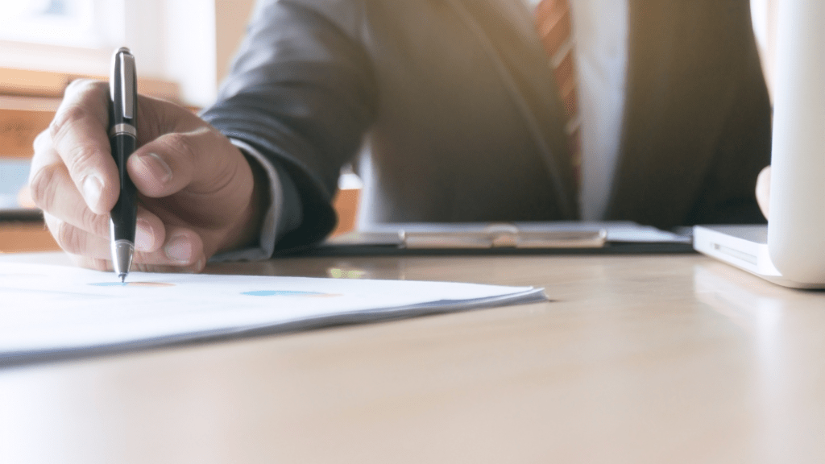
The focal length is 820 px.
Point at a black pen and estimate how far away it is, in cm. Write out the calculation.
Pixel: (122, 155)
Endpoints: (124, 47), (124, 282)
Size in the image = 282 - 47 = 235 px
Physical size ≈ 13.3 cm
Distance = focal length × physical size / size in the image = 820 × 13.3 / 235 = 46.4 cm
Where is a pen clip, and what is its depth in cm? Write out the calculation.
Pixel: (123, 85)
Endpoints: (123, 47), (123, 122)
Size in the image = 122 - 47 = 75 px
Physical size ≈ 4.3 cm
Distance = focal length × physical size / size in the image = 820 × 4.3 / 75 = 47.0 cm
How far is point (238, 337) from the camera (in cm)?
31.0
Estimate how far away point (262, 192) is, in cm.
61.8
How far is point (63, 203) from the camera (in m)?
0.481
